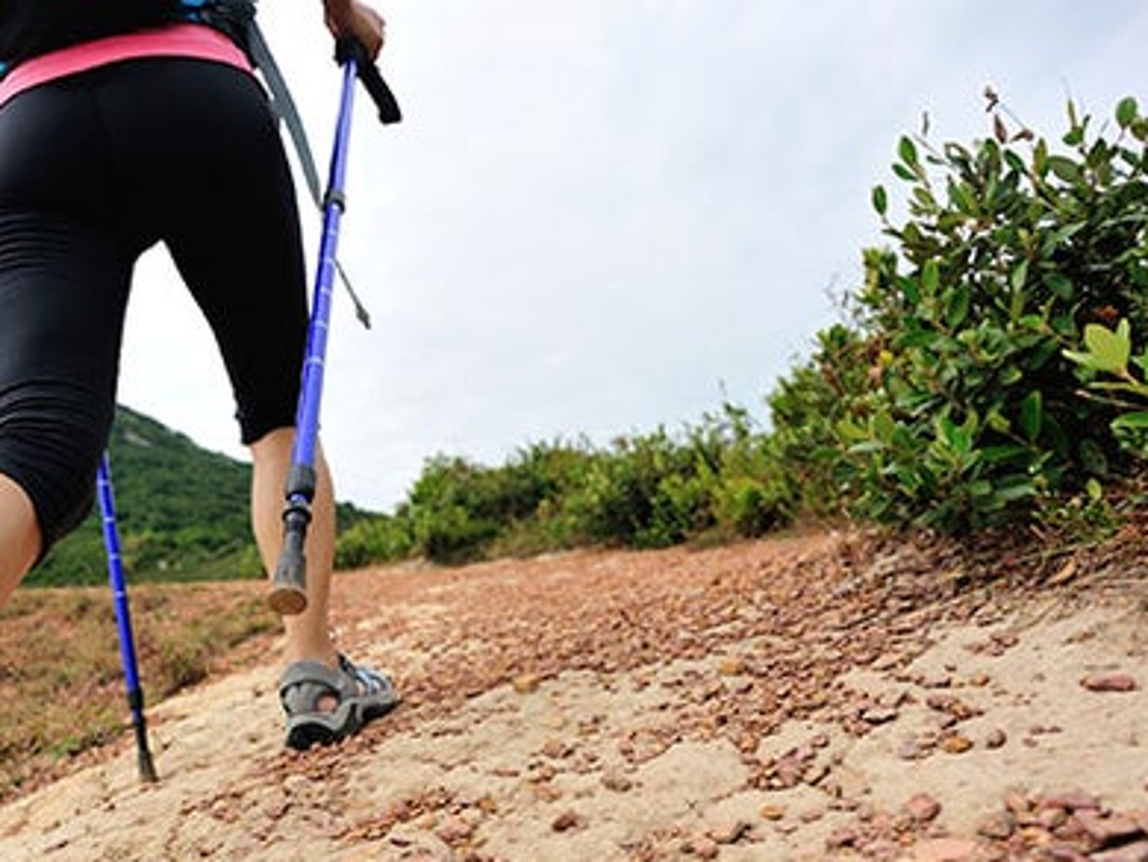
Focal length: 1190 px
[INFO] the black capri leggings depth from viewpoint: 4.1 ft
